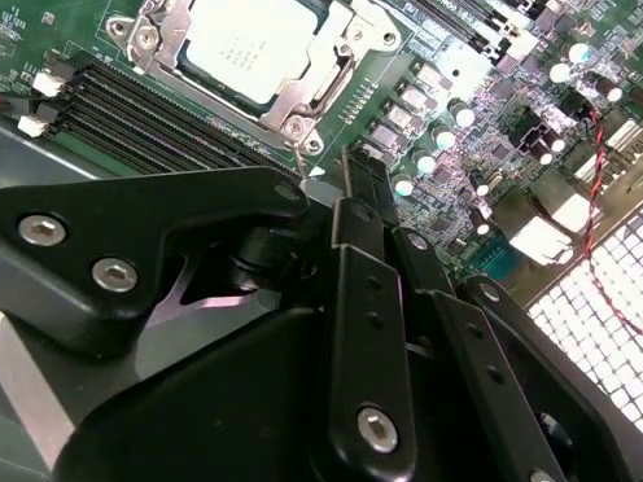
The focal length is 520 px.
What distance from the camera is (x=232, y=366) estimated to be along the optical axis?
2.94 inches

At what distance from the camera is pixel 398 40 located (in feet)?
0.66

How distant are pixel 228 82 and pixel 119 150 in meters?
0.06

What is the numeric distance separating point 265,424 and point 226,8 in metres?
0.17

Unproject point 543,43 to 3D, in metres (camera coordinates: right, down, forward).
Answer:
(0.089, -0.079, 0.203)

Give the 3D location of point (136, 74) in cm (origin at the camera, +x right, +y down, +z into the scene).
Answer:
(-7.8, -7.0, 21.0)

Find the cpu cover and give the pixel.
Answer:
[339, 53]

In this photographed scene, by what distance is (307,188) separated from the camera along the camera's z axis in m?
0.13

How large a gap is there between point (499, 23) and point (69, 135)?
18.5cm

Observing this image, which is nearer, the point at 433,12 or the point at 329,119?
the point at 433,12

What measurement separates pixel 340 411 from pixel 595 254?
187 mm

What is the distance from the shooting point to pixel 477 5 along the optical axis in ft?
0.64

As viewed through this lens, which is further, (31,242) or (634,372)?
(634,372)

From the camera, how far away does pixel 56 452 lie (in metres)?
0.07

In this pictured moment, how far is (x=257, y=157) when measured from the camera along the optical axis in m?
0.23

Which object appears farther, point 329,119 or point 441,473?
point 329,119

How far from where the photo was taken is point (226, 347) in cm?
7.7

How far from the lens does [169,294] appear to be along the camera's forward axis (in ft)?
0.32
